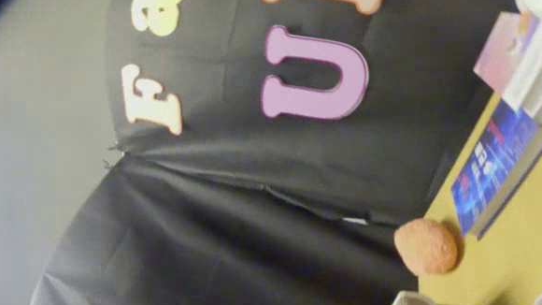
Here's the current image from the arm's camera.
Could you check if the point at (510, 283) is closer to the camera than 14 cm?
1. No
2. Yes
1. No
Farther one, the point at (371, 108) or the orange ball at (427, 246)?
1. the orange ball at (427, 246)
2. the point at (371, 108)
2. the point at (371, 108)
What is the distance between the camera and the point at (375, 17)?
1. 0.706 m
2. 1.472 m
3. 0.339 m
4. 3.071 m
1. 0.706 m
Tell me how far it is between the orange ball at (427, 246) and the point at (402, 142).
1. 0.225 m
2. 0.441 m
2. 0.441 m
